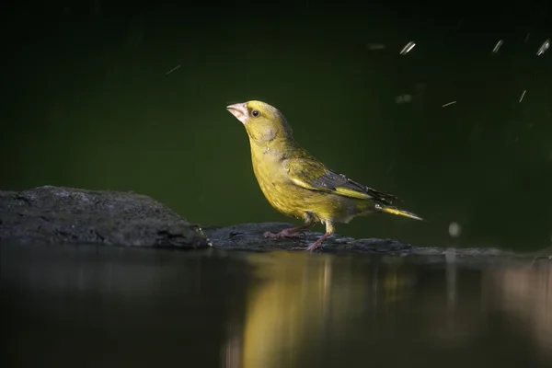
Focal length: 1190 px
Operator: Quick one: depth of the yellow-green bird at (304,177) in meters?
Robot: roughly 0.791 meters
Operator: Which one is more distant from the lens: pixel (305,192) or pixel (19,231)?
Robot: pixel (305,192)
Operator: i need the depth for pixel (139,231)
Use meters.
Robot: roughly 0.663 meters
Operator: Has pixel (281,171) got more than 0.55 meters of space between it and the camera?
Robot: yes
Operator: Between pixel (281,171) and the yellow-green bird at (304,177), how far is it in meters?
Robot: roughly 0.016 meters
